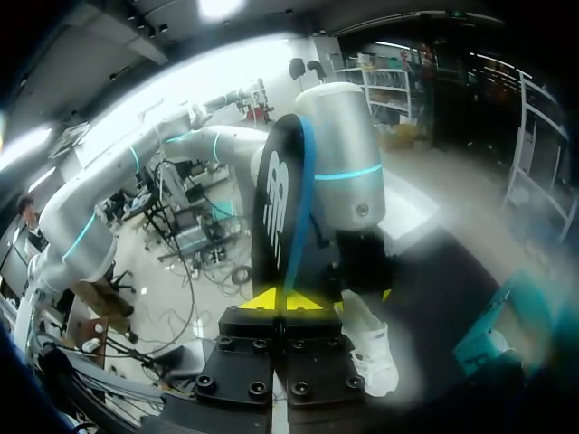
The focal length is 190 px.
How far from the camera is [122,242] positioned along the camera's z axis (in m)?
2.653

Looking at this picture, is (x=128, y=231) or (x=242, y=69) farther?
(x=242, y=69)

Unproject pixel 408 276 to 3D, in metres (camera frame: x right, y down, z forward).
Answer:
(0.384, 0.176, 0.479)

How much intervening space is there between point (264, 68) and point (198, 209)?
140.28 inches

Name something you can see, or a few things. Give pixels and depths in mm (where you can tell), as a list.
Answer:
- shoe (372,352): 272 mm
- insole (281,208)

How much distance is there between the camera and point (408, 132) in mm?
2485

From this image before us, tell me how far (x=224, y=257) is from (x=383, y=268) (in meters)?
1.731

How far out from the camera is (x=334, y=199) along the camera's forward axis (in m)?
0.234

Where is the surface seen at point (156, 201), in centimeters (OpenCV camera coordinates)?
(-137.6, -19.3, 173.0)

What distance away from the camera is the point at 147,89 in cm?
254.6

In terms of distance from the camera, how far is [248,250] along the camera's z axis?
5.968 feet

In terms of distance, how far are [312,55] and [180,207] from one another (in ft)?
15.156

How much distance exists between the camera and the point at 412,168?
2.210 m

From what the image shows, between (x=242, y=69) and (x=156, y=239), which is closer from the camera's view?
(x=156, y=239)

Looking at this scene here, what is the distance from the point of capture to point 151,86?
2541 mm

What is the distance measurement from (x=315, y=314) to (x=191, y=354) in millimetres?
1166

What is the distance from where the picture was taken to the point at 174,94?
9.488 ft
